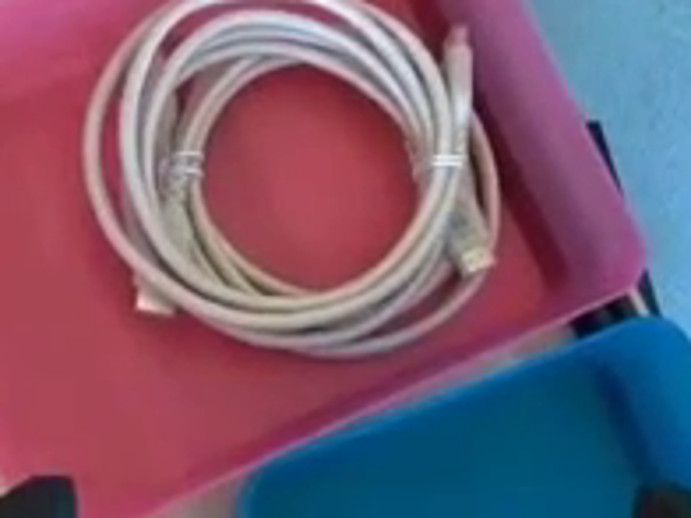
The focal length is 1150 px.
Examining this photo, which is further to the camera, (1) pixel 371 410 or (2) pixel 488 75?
(2) pixel 488 75

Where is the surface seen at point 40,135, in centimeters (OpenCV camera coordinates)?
(-12.2, -4.9, 45.3)

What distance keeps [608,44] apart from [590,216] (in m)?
1.19

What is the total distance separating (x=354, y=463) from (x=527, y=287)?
4.27 inches

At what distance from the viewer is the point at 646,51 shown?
159.5cm

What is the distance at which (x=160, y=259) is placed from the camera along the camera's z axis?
0.43 meters

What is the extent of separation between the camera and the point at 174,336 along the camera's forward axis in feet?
1.48

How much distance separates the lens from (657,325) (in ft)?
1.46

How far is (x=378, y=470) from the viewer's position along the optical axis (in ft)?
1.50

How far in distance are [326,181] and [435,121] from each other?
0.05 metres

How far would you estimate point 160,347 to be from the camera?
44.9 cm

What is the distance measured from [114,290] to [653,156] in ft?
4.00

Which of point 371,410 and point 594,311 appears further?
point 594,311

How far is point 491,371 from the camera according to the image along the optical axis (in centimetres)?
42.8

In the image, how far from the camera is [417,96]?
1.510 feet

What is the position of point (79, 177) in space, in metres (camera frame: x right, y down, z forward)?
(-0.107, -0.032, 0.454)

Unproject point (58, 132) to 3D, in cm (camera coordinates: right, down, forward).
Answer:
(-11.5, -5.0, 45.5)

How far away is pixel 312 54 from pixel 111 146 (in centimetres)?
8.8

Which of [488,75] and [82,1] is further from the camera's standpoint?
[488,75]

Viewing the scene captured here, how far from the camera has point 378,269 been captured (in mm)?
445

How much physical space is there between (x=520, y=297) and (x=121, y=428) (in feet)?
0.57
